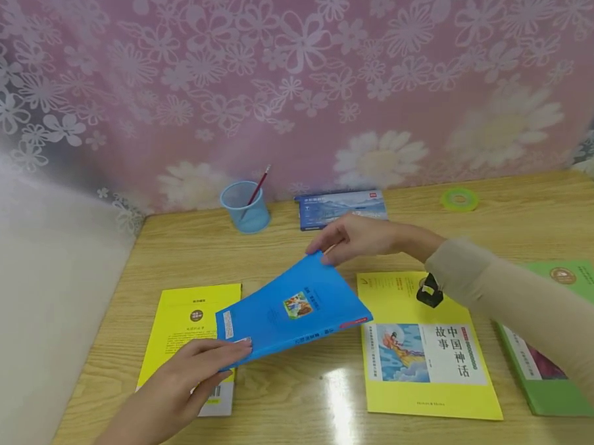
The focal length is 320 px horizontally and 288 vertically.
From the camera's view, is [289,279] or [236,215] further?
[236,215]

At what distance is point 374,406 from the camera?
44.8cm

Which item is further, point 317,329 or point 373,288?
point 373,288

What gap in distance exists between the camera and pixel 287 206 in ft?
2.409

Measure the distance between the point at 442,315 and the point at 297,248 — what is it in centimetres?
29.2

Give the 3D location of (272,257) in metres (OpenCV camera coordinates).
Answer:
(-0.052, 0.080, 0.652)

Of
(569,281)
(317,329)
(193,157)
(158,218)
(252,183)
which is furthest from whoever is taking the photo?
(158,218)

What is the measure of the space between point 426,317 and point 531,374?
0.477ft

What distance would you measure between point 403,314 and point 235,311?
0.905 ft

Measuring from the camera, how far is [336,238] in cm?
49.9

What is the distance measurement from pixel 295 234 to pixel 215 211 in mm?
225

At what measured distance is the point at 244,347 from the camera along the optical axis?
0.407 metres

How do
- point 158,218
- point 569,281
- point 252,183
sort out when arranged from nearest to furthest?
point 569,281 < point 252,183 < point 158,218

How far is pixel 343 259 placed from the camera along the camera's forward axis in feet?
1.602

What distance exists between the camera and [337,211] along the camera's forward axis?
2.242 ft

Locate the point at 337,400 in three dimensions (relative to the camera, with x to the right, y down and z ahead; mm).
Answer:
(59, 286, 460)

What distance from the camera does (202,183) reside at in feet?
2.285

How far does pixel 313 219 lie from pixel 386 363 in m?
0.329

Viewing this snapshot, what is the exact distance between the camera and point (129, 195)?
2.398 ft

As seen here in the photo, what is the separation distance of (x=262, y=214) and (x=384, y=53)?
16.03 inches

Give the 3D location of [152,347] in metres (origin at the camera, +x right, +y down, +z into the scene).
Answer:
(-0.257, 0.247, 0.551)

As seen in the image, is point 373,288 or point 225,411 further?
point 373,288

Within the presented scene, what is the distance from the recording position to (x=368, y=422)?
0.436 meters
